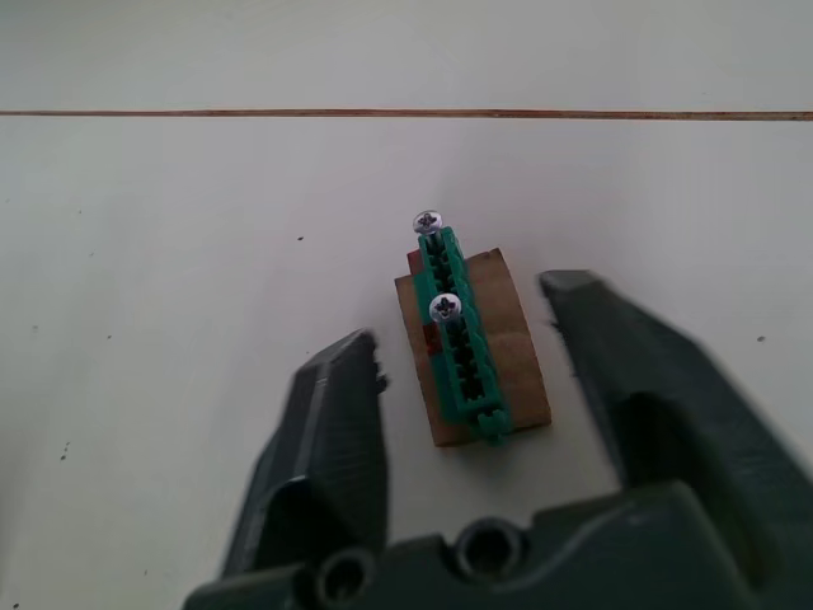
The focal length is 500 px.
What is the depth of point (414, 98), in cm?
14.6
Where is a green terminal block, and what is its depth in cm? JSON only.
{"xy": [473, 400], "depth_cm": 8.7}
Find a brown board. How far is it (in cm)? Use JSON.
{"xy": [501, 314], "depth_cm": 10.3}
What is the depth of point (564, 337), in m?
0.098
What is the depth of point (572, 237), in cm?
11.5
